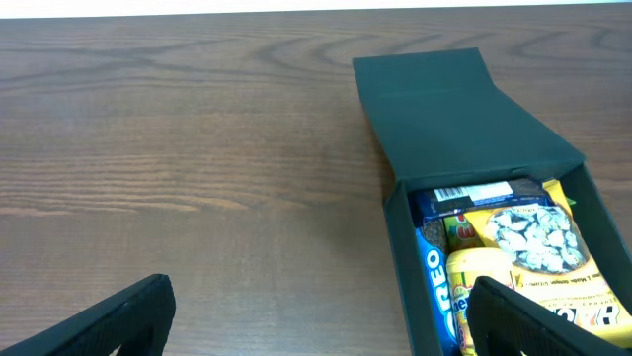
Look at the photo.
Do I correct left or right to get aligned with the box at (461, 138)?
Right
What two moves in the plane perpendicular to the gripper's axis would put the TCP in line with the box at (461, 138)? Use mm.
166 mm to the right; 50 mm down
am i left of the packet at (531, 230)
Yes
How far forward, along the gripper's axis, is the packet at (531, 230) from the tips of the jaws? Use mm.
About 193 mm
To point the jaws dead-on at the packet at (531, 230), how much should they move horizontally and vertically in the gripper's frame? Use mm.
215 mm to the right; 115 mm down
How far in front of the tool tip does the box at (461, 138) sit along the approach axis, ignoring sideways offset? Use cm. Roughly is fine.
About 28 cm
